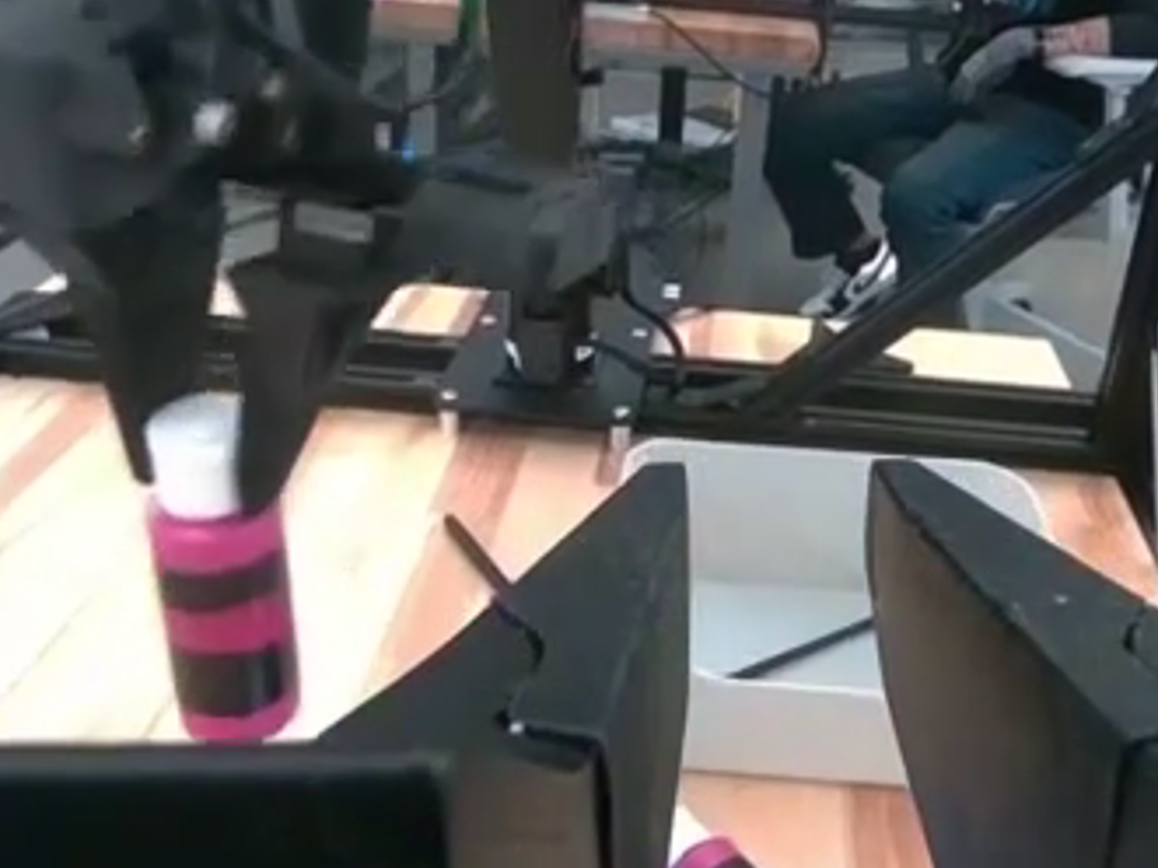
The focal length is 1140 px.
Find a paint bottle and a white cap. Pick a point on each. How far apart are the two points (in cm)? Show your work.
Paint bottle: pixel (218, 544), depth ≈ 28.8 cm
White cap: pixel (197, 425), depth ≈ 28.0 cm
Difference in the image plane ≈ 3.1 cm
Depth difference = 28.8 − 28.0 = 0.8 cm
Straight-line distance = √(difference in the image plane² + depth difference²) = √(3.1² + 0.8²) = 3.2 cm
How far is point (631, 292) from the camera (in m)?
0.76
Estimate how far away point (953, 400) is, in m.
0.75
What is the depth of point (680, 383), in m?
0.74
